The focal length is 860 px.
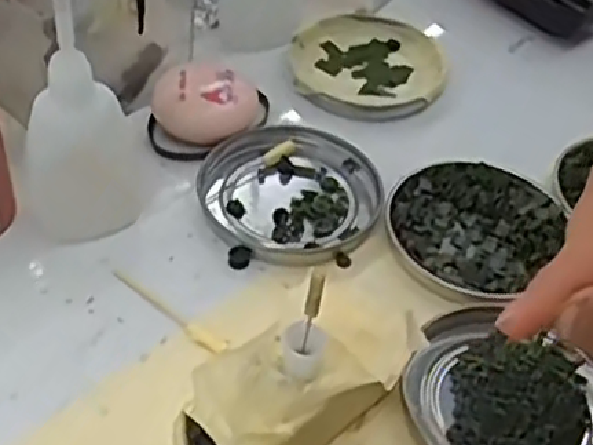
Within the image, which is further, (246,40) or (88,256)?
(246,40)

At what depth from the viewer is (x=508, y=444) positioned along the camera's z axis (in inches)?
11.84

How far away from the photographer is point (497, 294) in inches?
13.56

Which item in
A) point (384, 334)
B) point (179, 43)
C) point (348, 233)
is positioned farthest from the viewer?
point (179, 43)

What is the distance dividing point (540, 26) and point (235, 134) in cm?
20.7

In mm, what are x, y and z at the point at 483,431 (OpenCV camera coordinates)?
(66, 74, 305)

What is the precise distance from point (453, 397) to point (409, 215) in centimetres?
8.9

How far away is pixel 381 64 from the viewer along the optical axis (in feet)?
1.508

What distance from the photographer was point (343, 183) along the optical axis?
39.1 centimetres

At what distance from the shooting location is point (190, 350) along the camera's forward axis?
12.64 inches

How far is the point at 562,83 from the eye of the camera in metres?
0.480

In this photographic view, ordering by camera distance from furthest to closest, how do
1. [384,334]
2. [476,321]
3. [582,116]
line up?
1. [582,116]
2. [476,321]
3. [384,334]

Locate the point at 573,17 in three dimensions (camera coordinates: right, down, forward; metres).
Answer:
(0.155, -0.115, 0.492)

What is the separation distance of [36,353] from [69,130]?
8.4cm

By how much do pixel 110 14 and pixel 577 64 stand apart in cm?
26.0

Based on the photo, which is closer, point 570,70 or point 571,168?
point 571,168

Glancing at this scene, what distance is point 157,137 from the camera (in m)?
0.400

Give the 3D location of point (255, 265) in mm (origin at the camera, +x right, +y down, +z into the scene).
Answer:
(-17, 18, 353)

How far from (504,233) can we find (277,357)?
0.138m

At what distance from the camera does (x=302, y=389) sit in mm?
273

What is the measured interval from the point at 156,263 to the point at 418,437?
0.127m

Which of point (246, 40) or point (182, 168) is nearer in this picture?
point (182, 168)

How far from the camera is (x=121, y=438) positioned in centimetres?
29.3
